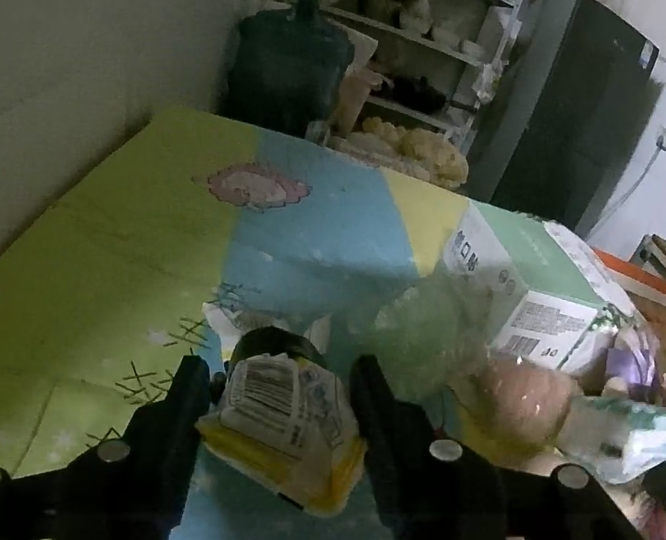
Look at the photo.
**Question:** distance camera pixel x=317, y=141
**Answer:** 97.0 cm

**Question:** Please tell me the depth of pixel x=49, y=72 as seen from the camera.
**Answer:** 19.1 cm

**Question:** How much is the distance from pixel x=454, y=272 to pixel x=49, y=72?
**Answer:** 27.2 cm

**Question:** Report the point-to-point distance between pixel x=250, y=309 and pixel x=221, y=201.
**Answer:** 10.9 cm

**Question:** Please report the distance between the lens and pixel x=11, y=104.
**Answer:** 16.4 cm

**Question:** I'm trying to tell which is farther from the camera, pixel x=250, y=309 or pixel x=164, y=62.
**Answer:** Pixel x=164, y=62

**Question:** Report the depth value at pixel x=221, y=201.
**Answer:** 29.7 cm

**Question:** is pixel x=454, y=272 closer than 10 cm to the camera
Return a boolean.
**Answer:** False

